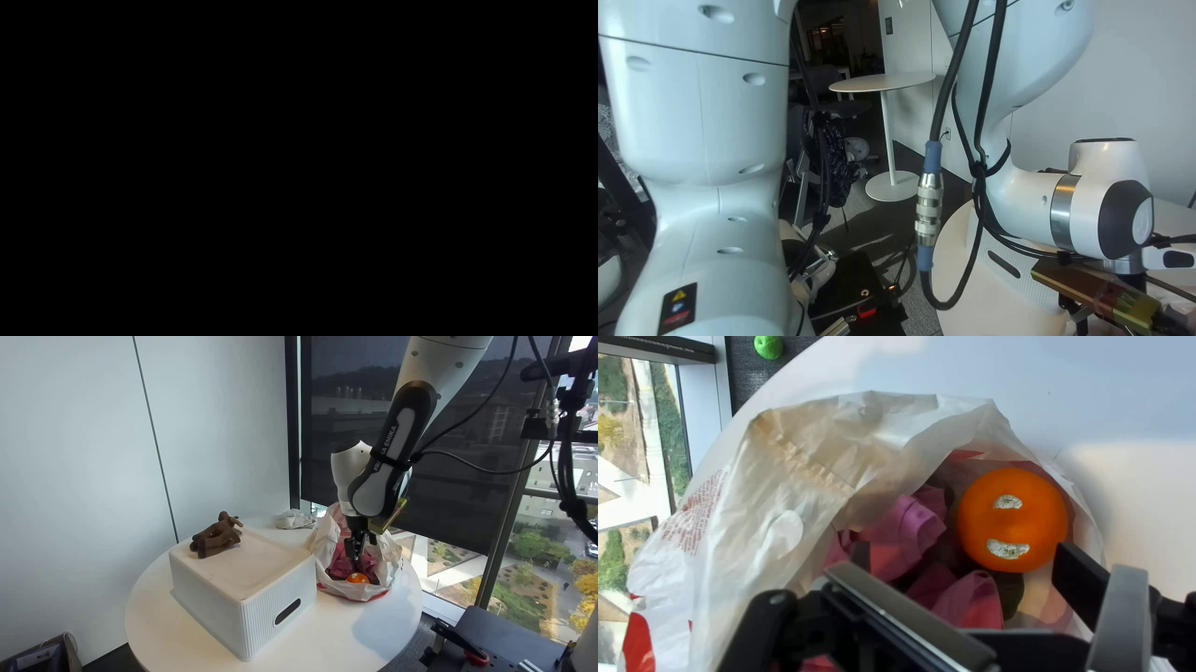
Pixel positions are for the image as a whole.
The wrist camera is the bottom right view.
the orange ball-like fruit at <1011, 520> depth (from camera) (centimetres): 22.4
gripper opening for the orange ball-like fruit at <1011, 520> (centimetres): 7.3
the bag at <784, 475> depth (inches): 7.2
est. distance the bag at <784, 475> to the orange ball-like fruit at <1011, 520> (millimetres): 143
